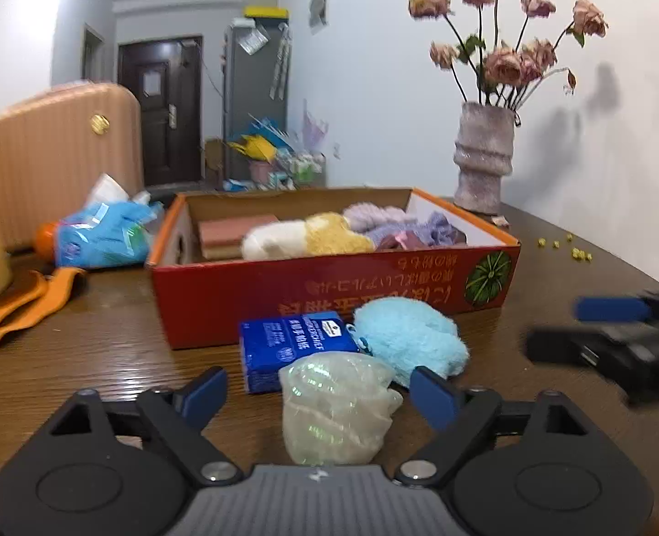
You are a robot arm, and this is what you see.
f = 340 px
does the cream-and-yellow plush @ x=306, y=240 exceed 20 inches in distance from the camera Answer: No
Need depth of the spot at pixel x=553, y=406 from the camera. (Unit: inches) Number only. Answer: 3.0
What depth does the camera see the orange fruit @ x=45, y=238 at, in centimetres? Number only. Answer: 33.9
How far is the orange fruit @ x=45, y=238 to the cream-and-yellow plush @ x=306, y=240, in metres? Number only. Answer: 0.356
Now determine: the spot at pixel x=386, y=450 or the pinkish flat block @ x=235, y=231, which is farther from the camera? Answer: pinkish flat block @ x=235, y=231
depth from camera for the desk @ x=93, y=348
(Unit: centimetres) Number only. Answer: 22.7
